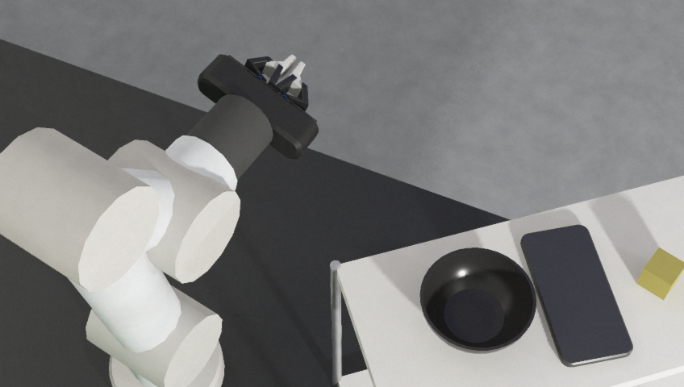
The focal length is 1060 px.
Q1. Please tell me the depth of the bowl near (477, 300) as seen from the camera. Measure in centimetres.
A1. 102.4 centimetres

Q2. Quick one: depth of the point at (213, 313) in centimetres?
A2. 118.2 centimetres

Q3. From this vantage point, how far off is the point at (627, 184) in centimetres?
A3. 257.5 centimetres

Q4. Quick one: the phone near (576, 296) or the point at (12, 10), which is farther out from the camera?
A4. The point at (12, 10)

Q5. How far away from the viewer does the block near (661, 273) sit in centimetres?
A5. 101.0 centimetres

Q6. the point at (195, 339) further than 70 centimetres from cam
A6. Yes

